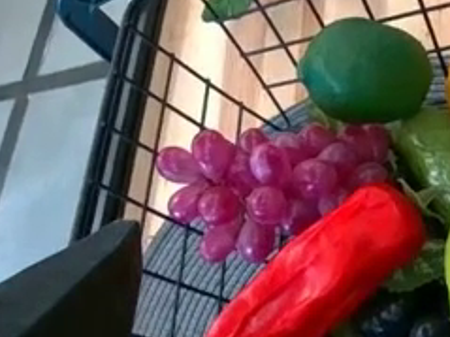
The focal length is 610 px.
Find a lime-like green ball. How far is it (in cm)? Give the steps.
Position in the image: (364, 70)
Edge pixels: (296, 70), (432, 70)
Span in pixels = 432 - 296 = 136 px
Actual span: about 6.4 cm
Depth = focal length * actual span / span in pixels = 610 * 6.4 / 136 = 28.7 cm
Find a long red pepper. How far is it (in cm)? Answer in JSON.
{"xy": [302, 287], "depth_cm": 24.4}
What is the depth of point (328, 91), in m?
0.276
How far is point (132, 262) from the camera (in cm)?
10.0
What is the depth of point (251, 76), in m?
0.412
